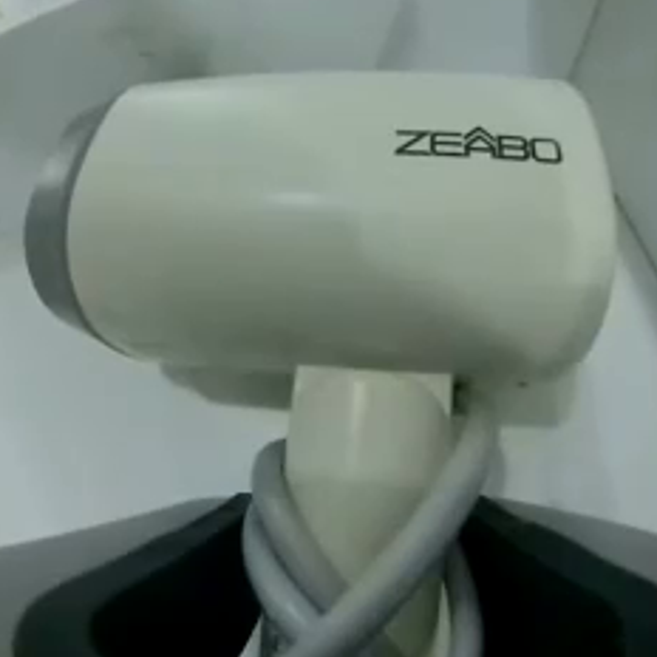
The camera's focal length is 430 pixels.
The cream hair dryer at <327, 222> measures 7 cm across.
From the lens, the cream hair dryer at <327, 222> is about 8 cm away.
